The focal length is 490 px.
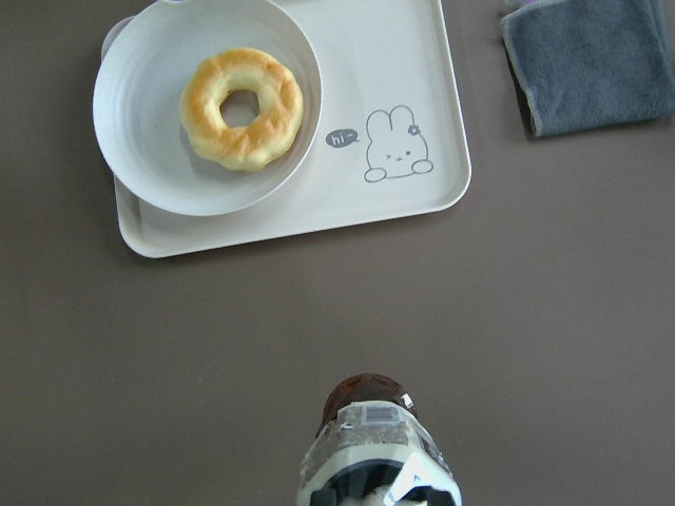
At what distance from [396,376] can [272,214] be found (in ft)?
0.575

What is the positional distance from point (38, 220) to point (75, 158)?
66 mm

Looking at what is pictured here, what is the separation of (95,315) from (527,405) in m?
0.379

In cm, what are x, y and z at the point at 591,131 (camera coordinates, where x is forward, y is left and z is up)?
(42.0, -21.7, 10.4)

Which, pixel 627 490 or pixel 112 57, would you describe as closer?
pixel 627 490

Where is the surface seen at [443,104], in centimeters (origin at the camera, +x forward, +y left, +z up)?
(42.9, -9.2, 12.9)

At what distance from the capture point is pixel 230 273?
16.86 inches

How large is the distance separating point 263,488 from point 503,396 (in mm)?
215

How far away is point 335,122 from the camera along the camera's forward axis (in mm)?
433

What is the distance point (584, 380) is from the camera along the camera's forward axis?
0.401 meters

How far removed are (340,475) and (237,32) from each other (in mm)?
392

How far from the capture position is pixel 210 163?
1.419 feet

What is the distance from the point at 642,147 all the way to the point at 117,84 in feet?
1.507

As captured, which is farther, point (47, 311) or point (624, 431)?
point (47, 311)

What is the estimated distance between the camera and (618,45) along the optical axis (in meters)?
0.417

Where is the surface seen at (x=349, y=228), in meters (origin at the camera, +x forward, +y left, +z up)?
(0.425, -0.009, 0.020)

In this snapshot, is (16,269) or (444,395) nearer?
(444,395)

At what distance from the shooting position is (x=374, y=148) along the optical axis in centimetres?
42.9

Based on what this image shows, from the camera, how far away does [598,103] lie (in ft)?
1.351

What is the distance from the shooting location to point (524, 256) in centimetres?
41.3

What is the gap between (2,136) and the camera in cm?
45.4
